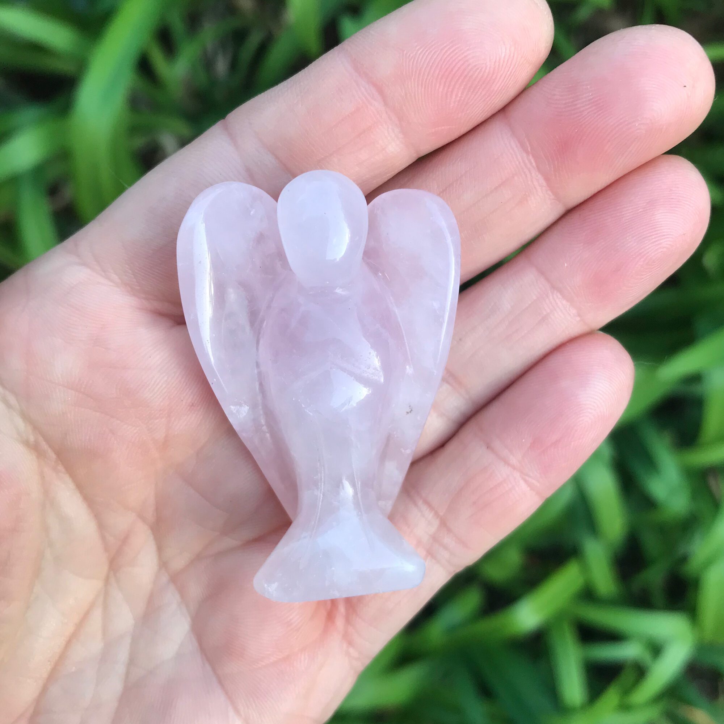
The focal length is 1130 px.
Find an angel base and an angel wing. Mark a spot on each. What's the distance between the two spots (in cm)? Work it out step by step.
Angel base: pixel (339, 559), depth ~ 13.0 cm
Angel wing: pixel (234, 310), depth ~ 13.9 cm
Difference across the image ~ 3.2 cm
Depth difference = 13.9 - 13.0 = 0.9 cm
Total distance = sqrt(difference across the image**2 + depth difference**2) = sqrt(3.2**2 + 0.9**2) = 3.3 cm
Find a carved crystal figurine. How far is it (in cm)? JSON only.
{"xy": [325, 359], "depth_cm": 13.6}
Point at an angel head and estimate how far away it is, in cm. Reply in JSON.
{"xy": [323, 228], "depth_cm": 13.1}
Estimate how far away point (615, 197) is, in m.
0.142
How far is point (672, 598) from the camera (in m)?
0.179
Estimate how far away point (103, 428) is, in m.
0.137
